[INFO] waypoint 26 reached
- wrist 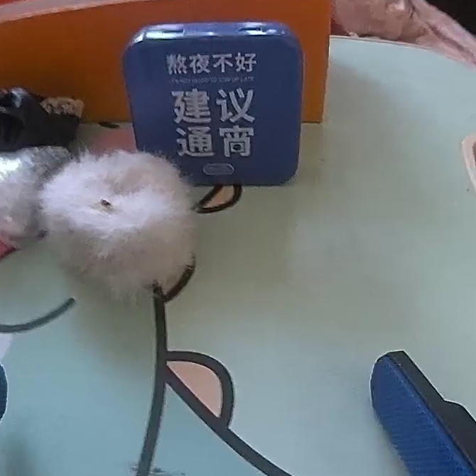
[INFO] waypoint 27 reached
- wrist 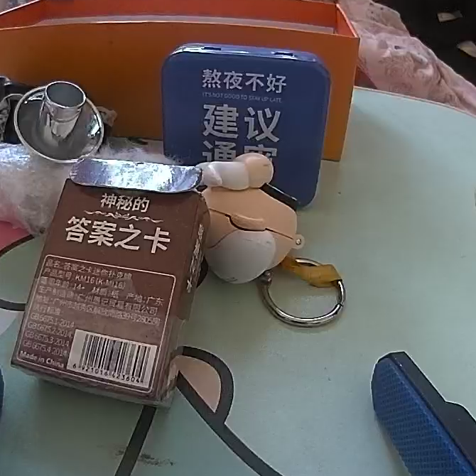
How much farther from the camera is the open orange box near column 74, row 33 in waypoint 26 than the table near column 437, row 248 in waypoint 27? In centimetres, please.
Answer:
3.0 cm.
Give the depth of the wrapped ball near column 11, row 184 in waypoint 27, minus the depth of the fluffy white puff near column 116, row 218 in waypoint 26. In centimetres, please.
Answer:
3.8 cm.
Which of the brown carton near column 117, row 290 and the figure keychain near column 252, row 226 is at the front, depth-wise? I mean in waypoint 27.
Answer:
The brown carton.
